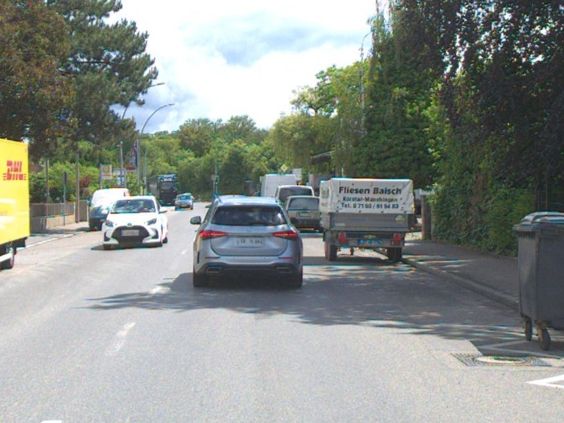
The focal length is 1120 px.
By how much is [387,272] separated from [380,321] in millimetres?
8212

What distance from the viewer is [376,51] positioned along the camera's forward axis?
43.7 meters

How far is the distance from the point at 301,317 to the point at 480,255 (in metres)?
11.5

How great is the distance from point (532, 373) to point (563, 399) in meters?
1.23

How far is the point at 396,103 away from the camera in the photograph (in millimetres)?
42918

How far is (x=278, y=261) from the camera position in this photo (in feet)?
56.5

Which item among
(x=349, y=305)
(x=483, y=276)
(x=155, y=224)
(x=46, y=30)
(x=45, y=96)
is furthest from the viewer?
(x=46, y=30)

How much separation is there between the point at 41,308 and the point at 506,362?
721 cm

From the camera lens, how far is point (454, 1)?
61.9 feet

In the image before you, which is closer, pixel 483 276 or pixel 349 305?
pixel 349 305

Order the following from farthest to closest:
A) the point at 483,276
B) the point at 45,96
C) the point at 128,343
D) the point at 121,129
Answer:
the point at 121,129, the point at 45,96, the point at 483,276, the point at 128,343

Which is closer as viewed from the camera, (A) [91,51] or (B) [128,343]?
(B) [128,343]

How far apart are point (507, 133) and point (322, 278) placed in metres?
4.83

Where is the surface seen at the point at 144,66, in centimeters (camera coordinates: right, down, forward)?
(-616, -618, 4981)

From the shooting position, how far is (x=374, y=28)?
4391 cm

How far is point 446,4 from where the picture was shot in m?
21.2

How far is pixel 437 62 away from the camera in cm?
2128

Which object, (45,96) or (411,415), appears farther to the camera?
(45,96)

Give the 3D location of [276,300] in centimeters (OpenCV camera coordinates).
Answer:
(-8, 123, 1629)

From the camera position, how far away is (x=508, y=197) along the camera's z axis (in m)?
25.2

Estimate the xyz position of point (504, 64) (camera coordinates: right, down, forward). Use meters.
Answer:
(3.91, -2.45, 19.72)

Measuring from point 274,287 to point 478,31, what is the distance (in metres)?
6.43

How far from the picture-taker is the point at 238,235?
17.3m
